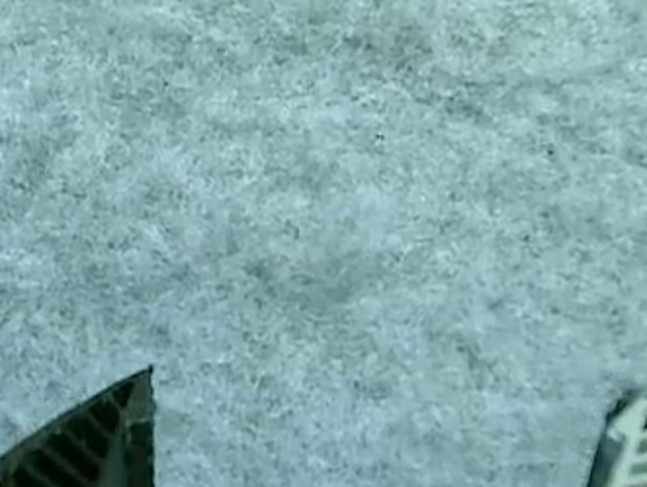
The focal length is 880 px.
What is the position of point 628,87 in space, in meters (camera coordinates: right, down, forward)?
(0.056, -0.029, 0.176)

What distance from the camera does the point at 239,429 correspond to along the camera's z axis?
0.15m

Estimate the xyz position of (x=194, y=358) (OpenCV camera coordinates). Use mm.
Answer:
(-22, 20, 150)

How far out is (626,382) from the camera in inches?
6.21

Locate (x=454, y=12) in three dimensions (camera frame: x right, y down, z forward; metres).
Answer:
(0.025, -0.044, 0.177)

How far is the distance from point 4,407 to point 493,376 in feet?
0.27

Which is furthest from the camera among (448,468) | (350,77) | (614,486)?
(350,77)

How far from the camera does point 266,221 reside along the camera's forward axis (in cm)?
15.9

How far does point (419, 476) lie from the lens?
0.15 m

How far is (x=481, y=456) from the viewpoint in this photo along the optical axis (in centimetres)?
15.0

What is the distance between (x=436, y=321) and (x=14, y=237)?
76 mm

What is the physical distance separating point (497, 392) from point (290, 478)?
3.8 cm

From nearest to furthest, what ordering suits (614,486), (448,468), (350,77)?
(614,486), (448,468), (350,77)

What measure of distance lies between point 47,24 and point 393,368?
0.09 meters

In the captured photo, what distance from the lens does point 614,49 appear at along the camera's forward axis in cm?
17.8

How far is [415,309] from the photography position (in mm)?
157

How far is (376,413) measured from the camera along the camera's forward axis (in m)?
0.15

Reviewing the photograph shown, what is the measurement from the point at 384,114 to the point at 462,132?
15 millimetres

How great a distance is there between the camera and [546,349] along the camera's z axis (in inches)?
6.21

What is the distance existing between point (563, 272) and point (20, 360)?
96 millimetres

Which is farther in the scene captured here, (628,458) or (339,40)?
(339,40)

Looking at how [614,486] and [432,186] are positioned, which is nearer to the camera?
[614,486]
